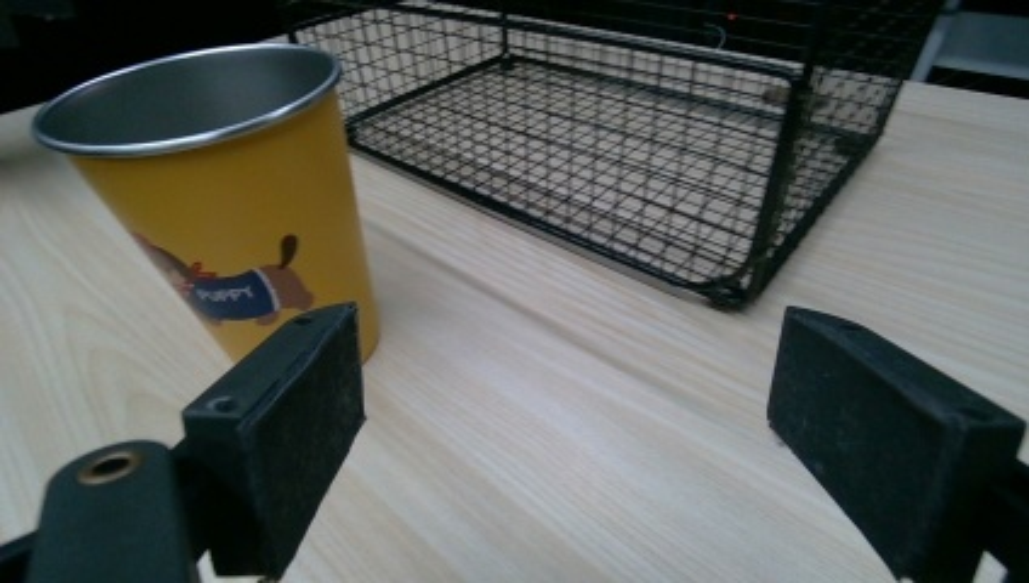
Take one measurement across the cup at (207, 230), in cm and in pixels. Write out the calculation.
Actual span ≈ 10.8 cm
Edges: (179, 56), (227, 354)
Apparent span = √((227 - 179)² + (354 - 56)²) = 302 px
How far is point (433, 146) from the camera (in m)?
0.368
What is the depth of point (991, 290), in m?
0.233
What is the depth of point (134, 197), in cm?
14.0
